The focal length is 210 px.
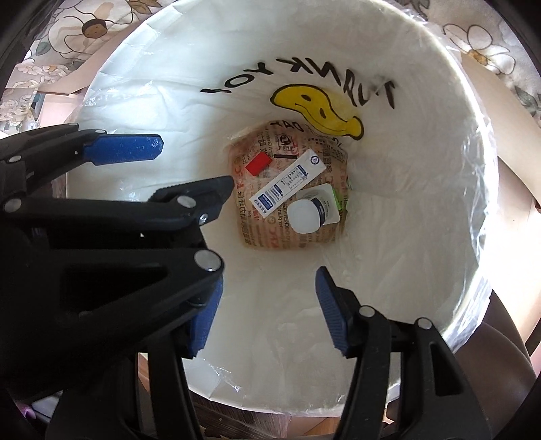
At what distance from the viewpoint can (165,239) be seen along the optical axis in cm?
6.2

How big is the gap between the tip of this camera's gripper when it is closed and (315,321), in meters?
0.074

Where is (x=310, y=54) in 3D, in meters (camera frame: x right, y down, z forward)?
(0.027, -0.107, 0.099)

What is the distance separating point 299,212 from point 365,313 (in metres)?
0.213

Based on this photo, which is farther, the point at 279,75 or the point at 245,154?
the point at 245,154

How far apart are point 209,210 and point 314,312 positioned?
0.479 feet

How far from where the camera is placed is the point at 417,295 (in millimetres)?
80

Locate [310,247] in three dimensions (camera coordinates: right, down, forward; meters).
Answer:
(0.065, 0.040, 0.317)

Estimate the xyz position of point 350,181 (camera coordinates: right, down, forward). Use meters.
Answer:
(0.098, -0.048, 0.231)

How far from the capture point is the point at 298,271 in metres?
0.263

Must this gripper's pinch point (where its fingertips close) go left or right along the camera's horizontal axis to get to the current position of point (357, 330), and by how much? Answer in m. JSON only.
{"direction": "right", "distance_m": 0.033}

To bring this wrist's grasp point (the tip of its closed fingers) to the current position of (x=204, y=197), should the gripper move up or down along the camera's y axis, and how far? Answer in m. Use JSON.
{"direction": "up", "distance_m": 0.047}

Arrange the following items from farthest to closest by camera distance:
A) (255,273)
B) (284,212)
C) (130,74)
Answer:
1. (284,212)
2. (255,273)
3. (130,74)

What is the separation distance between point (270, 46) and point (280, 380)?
0.743ft

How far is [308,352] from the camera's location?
131 millimetres

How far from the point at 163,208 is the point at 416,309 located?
4.71 inches

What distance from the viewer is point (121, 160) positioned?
103 mm

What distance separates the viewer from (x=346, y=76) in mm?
102

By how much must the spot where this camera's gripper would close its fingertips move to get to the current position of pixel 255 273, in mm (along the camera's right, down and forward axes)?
(-18, 33, 141)

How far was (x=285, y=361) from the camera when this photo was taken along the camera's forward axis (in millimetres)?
130

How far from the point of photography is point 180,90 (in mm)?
135

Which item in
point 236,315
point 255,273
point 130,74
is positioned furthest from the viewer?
point 255,273

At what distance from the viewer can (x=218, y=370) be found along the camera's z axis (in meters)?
0.123

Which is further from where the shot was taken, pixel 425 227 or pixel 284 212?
pixel 284 212

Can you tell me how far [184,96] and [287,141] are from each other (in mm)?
200

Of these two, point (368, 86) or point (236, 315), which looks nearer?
point (368, 86)

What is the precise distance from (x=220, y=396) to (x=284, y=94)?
267mm
